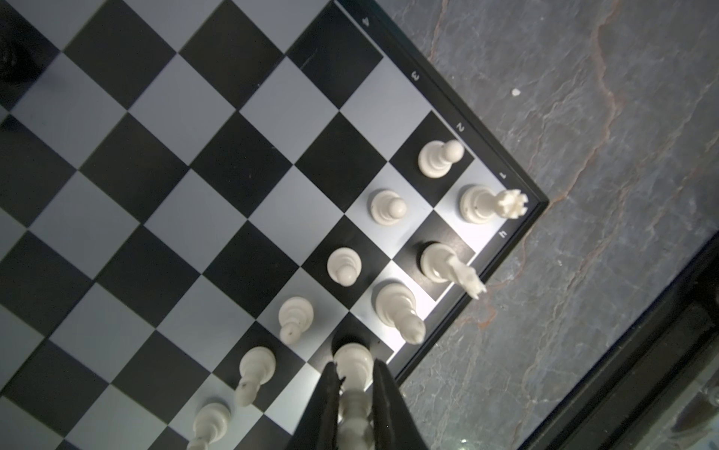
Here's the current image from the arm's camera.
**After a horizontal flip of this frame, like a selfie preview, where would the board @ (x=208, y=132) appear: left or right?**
Right.

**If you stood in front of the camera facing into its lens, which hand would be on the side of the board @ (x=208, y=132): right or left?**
Right.

